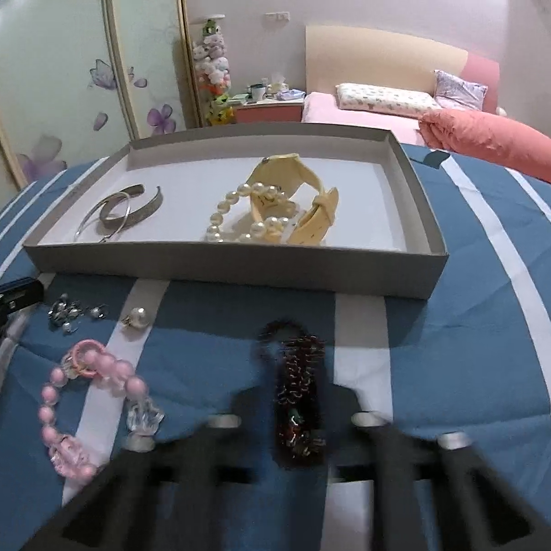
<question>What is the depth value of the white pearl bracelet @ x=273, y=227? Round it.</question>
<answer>around 16 cm</answer>
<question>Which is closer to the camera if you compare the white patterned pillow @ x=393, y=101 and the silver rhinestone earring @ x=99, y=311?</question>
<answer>the silver rhinestone earring</answer>
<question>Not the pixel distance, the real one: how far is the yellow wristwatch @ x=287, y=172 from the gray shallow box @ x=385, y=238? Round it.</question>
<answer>around 8 cm</answer>
